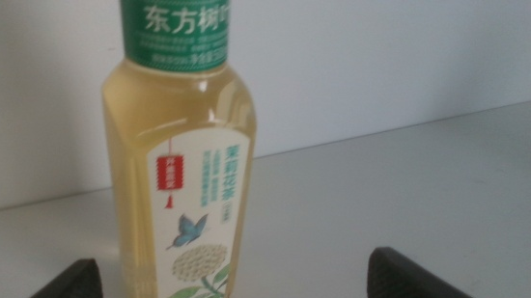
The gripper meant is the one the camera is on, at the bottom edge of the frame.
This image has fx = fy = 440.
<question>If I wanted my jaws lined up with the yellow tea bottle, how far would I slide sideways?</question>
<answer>left: 2.1 cm</answer>
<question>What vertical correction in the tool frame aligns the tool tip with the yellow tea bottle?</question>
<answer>up: 3.5 cm</answer>
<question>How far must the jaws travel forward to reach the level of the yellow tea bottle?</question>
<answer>~7.1 cm</answer>
